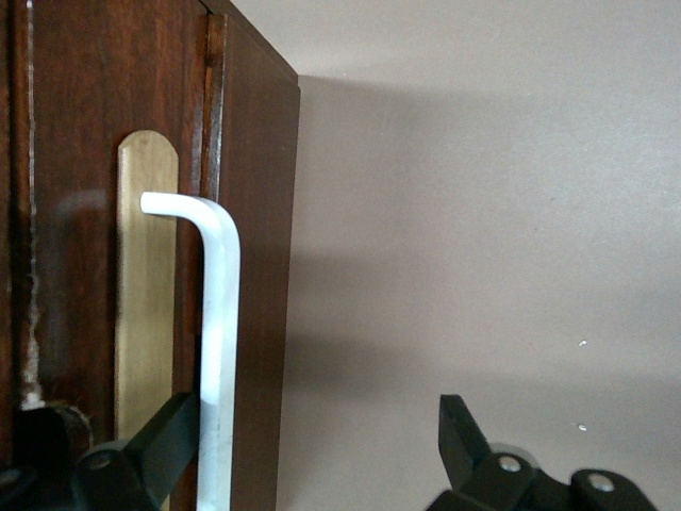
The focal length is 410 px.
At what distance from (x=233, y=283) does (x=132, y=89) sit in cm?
7.1

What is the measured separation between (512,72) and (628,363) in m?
0.192

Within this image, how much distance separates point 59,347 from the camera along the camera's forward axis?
0.115 meters

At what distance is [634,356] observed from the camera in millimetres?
249

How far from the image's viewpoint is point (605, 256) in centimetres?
24.8

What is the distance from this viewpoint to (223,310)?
0.138 m

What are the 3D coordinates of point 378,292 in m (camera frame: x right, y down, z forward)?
(0.023, 0.022, 0.282)

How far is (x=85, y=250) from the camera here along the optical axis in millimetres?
121

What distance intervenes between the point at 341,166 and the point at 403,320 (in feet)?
0.371

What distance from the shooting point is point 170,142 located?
154 millimetres

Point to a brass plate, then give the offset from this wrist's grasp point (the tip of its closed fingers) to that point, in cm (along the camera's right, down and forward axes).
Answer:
[144, 278], offset (-5.9, -5.6, -2.1)

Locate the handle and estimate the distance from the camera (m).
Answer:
(218,342), 0.138 m

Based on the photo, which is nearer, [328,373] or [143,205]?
[143,205]

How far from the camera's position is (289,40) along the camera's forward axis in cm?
28.1

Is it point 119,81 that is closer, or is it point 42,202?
point 42,202

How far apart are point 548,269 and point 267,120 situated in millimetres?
191

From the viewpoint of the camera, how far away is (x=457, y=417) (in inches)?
5.16

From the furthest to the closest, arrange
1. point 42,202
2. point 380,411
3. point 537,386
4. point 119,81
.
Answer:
point 380,411
point 537,386
point 119,81
point 42,202

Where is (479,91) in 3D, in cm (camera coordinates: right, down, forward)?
(8.5, -10.6, 25.6)
